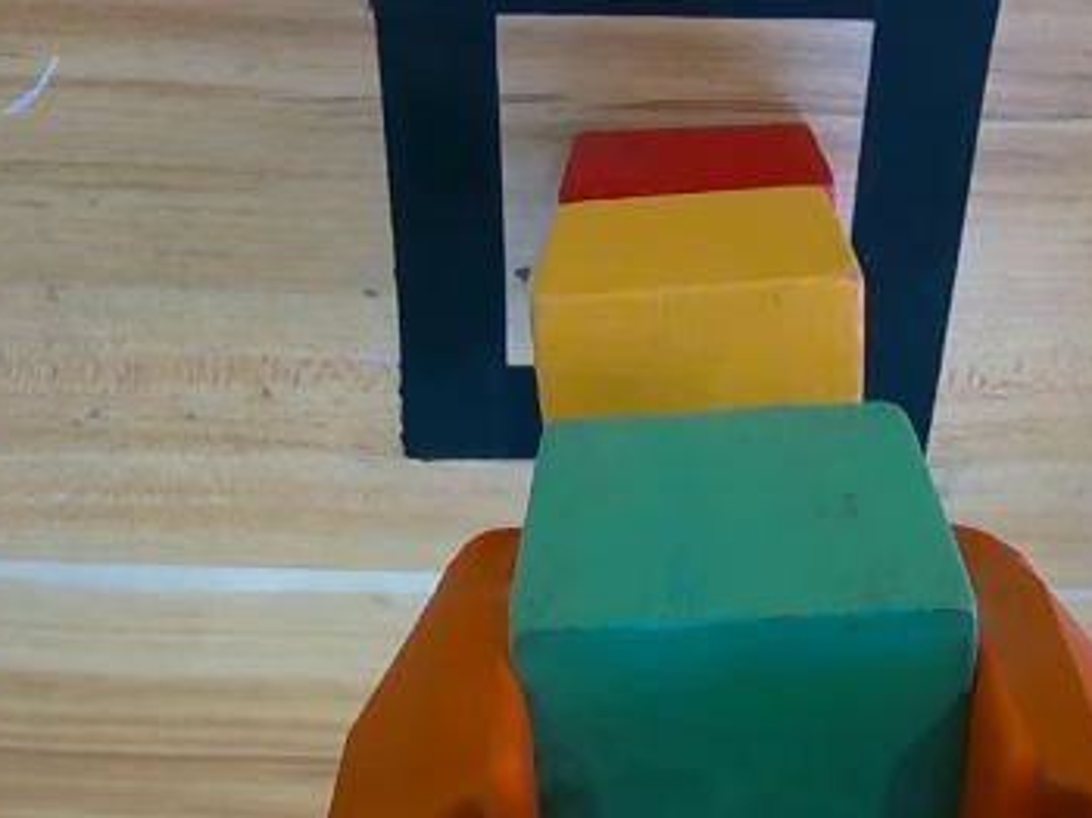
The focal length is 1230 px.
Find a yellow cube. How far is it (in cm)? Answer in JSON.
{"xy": [709, 298], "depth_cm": 14.2}
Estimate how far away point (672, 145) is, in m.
0.203
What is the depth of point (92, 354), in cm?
23.1
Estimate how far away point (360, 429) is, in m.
0.239
